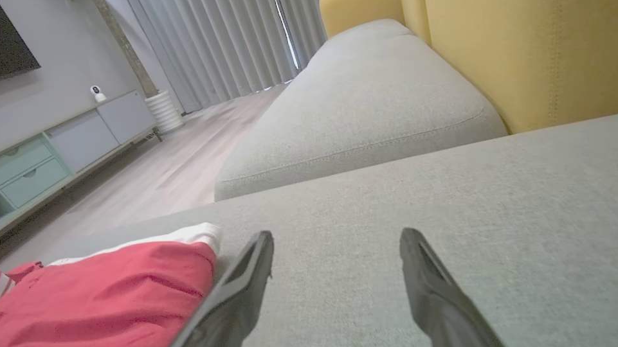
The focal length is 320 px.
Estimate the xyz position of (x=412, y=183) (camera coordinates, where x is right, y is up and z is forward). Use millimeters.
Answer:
(98, -9, 295)

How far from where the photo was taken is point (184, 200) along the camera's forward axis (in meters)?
1.59

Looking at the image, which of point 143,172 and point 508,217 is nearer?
point 508,217

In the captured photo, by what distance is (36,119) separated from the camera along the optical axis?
97.15 inches

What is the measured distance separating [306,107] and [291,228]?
0.49 m

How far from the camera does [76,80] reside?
9.405 ft

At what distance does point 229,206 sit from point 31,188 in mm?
2233

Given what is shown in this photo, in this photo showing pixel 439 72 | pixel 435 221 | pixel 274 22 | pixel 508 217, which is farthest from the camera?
pixel 274 22

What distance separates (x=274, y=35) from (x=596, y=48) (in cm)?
357.4

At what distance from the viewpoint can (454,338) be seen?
0.213 ft

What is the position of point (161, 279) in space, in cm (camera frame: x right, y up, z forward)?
(-10.3, -7.4, 21.9)

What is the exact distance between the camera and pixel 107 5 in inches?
128.87

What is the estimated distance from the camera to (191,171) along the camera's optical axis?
6.426 ft

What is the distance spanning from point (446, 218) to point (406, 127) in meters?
0.33

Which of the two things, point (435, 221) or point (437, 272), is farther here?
point (435, 221)

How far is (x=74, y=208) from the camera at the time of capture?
2153 millimetres

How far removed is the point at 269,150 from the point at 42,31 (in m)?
3.08

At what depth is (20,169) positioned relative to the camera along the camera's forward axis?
1.96 metres

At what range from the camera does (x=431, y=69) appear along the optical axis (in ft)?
2.48

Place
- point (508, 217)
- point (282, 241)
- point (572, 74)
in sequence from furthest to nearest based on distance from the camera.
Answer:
point (572, 74) → point (282, 241) → point (508, 217)

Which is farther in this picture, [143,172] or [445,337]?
[143,172]

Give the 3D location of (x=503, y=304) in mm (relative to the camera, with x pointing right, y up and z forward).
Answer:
(103, -68, 152)

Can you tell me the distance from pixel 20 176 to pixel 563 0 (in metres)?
2.56
